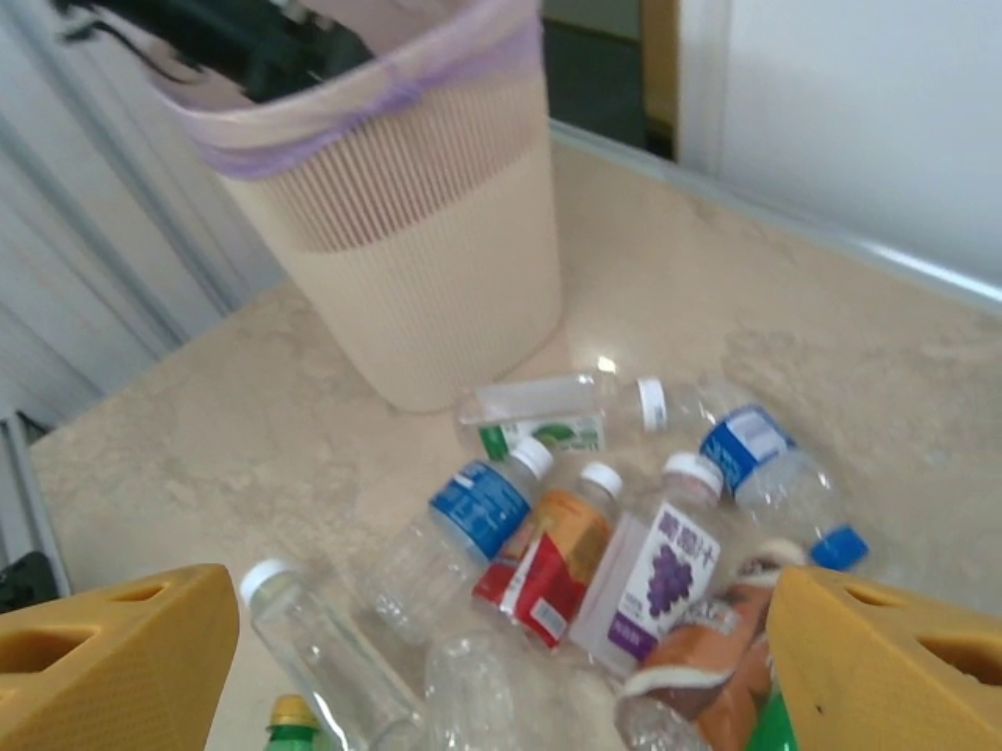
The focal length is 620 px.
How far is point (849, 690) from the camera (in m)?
0.074
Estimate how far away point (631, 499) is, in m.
0.421
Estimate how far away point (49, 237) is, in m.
0.623
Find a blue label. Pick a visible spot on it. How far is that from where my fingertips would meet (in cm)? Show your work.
Where the fingertips would meet: pixel (501, 594), depth ≈ 9.4 cm
Blue label: pixel (478, 499), depth ≈ 41.8 cm
Forward = object depth - fingertip depth = 41.8 - 9.4 = 32.4 cm
Right of the fingertips ≈ -1.4 cm
Down from the fingertips ≈ 5.3 cm
Straight-line distance = √(forward² + right² + down²) = √(32.4² + (-1.4)² + 5.3²) = 32.9 cm
